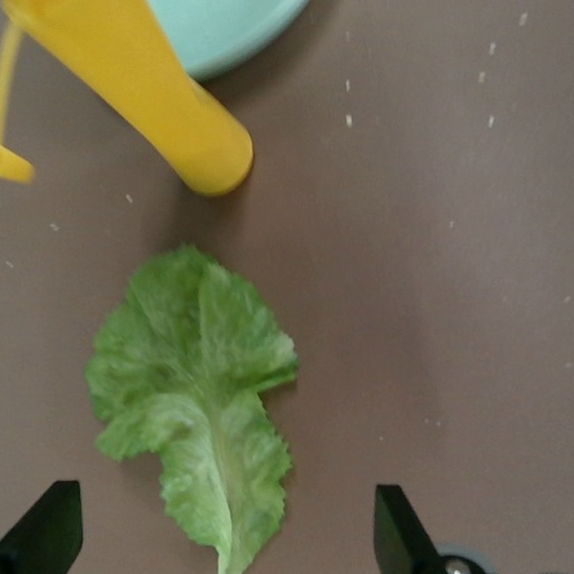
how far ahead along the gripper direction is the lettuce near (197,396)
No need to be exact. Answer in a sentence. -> The axial distance from the jaws to the lettuce near (197,396) is 0.09 meters.
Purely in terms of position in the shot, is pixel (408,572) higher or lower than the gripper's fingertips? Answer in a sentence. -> In the shot, pixel (408,572) appears lower than the gripper's fingertips.
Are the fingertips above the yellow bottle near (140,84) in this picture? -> No.
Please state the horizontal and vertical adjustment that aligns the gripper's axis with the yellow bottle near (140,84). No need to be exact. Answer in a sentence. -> Aligning the claw with the yellow bottle near (140,84) in the gripper's frame takes 0.04 meters to the left and 0.15 meters up.
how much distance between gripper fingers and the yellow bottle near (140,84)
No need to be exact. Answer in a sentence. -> The separation between the fingertips and the yellow bottle near (140,84) measures 0.16 meters.
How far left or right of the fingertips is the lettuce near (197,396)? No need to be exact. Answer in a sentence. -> The sideways correction needed to align the end effector with the lettuce near (197,396) is 0.02 meters to the left.
